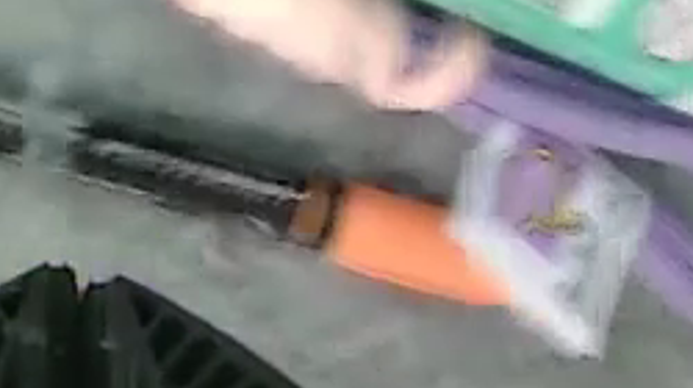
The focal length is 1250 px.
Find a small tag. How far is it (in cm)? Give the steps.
Position in the image: (547, 214)
Endpoints: (514, 313), (571, 147)
Size in pixels = sqrt((571 - 514)**2 + (313 - 147)**2) = 176 px
True size ~ 2.5 cm
Depth = focal length * true size / size in pixels = 1250 * 2.5 / 176 = 17.8 cm
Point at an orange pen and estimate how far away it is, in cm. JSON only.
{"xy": [372, 231], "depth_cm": 18.1}
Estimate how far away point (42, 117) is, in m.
0.18
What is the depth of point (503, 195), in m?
0.18
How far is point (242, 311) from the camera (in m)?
0.20
